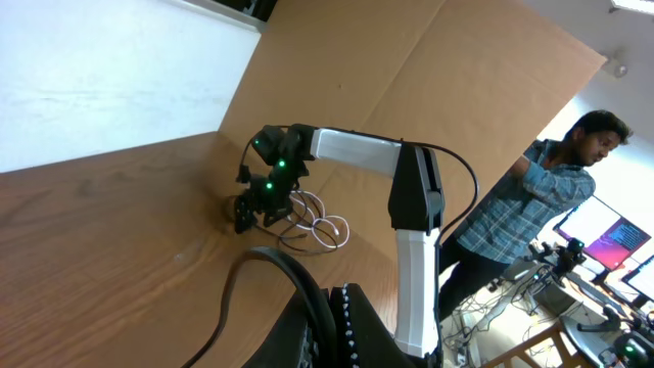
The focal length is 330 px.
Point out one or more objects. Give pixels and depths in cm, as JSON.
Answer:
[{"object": "cardboard wall", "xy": [410, 71], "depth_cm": 92.0}, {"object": "plaid shirt", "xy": [558, 189], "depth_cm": 135.0}]

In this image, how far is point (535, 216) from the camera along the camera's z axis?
1.447 metres

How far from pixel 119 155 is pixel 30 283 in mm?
385

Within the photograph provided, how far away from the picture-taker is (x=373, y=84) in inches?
37.71

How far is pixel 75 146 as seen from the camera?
0.669 meters

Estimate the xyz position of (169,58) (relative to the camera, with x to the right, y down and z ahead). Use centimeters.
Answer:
(-36.2, -28.5, 74.4)

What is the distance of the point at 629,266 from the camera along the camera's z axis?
6.884 feet

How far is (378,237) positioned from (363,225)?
0.212 feet

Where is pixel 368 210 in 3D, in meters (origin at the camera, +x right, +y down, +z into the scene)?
(0.125, 0.081, 1.079)

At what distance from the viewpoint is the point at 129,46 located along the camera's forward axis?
24.88 inches

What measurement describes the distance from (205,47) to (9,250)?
1.921ft

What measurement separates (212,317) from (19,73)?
1.581ft

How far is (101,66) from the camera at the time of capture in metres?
0.608

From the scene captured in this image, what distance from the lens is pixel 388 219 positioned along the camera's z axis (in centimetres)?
107.0

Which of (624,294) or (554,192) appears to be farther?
(624,294)

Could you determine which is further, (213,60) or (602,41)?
(602,41)

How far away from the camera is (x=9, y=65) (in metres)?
0.478

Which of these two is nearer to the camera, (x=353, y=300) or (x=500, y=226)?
(x=353, y=300)
